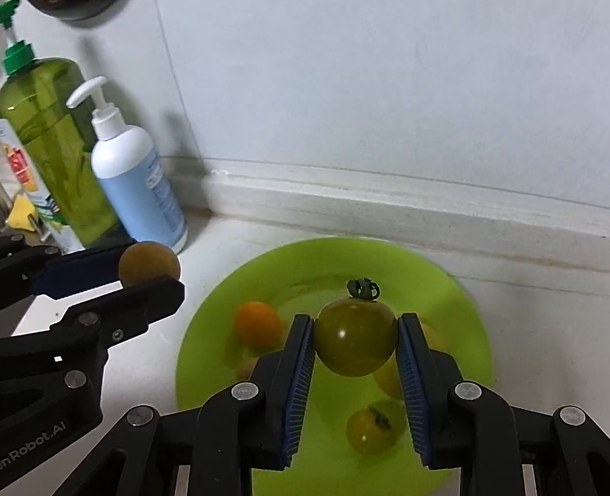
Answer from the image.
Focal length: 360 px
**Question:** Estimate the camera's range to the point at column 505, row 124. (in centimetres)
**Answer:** 21

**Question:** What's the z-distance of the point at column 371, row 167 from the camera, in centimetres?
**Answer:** 29

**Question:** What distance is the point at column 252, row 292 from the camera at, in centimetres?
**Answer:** 28

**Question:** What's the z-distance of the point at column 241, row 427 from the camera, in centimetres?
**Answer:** 7

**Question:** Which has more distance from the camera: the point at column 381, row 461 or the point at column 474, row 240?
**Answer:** point at column 474, row 240

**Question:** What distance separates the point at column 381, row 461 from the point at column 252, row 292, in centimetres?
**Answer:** 16

